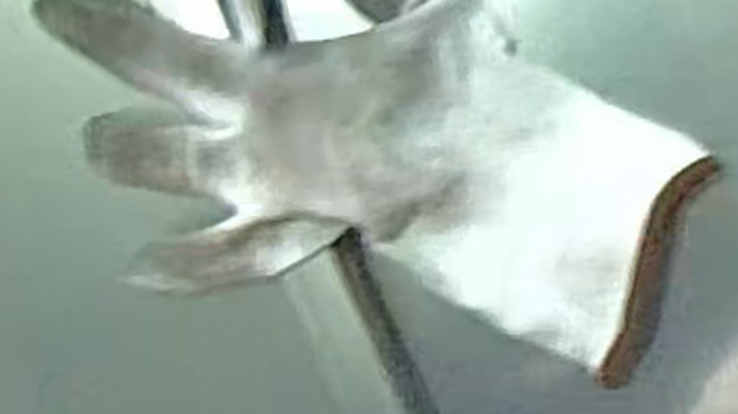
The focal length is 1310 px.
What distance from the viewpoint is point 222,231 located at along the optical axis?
383 millimetres

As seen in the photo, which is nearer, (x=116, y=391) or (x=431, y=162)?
(x=431, y=162)

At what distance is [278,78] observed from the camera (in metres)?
0.382

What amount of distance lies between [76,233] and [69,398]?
9.8 cm

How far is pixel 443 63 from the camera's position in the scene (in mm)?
398

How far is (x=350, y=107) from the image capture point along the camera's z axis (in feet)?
1.273

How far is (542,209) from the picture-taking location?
396 millimetres

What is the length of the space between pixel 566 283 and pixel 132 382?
1.608 ft

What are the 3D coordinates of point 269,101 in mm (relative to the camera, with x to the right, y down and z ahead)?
(-28, -30, 378)

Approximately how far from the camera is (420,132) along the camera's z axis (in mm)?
396

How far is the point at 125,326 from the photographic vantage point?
2.721 feet

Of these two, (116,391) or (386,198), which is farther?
(116,391)

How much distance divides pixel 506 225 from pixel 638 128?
0.049 meters

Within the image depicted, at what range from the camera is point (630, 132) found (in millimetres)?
387

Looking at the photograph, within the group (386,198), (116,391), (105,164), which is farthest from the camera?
(116,391)

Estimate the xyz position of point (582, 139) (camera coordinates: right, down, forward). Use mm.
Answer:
(64, -20, 393)

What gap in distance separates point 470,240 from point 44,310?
0.454m

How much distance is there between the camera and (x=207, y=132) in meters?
0.384

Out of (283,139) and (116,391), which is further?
(116,391)

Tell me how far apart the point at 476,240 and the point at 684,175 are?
0.066 metres

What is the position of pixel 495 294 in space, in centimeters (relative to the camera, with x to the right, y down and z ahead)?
(3.8, 2.6, 39.3)

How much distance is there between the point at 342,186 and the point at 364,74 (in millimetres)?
38

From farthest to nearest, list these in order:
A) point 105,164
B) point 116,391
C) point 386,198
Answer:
1. point 116,391
2. point 105,164
3. point 386,198
